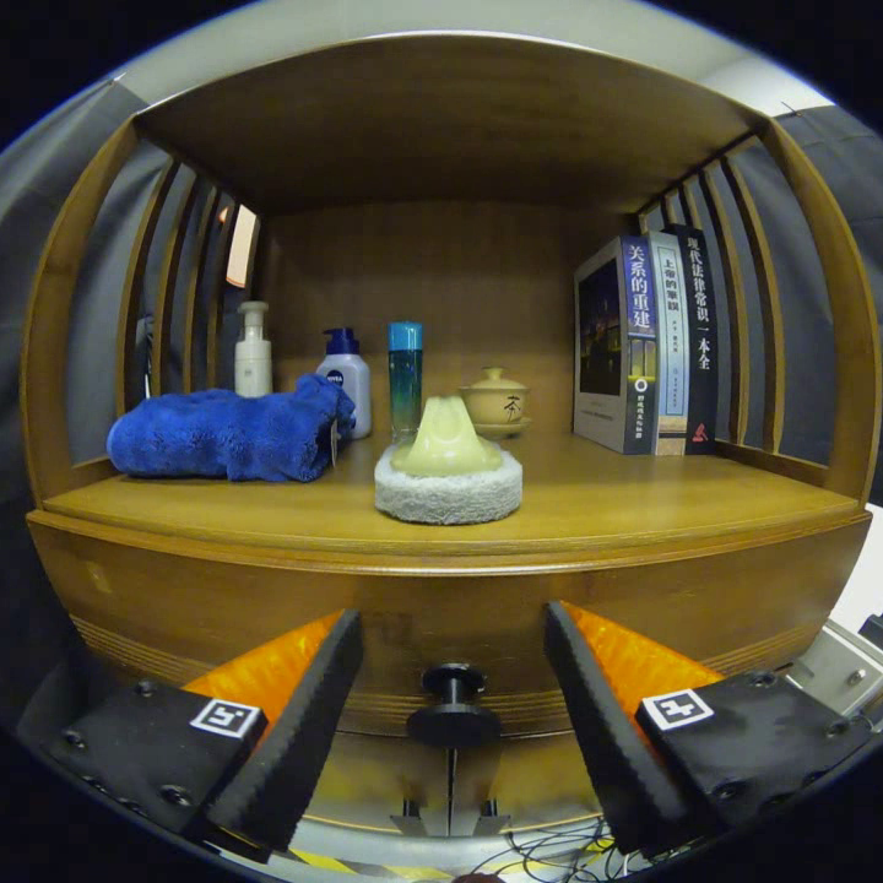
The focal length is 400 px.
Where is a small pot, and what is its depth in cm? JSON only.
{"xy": [493, 396], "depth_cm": 41.6}
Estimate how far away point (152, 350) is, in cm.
28.7
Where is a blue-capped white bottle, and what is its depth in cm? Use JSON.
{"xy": [346, 369], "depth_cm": 42.1}
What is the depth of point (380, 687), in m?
0.146
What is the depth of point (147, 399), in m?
0.237
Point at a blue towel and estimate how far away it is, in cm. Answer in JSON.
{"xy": [210, 433], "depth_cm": 22.3}
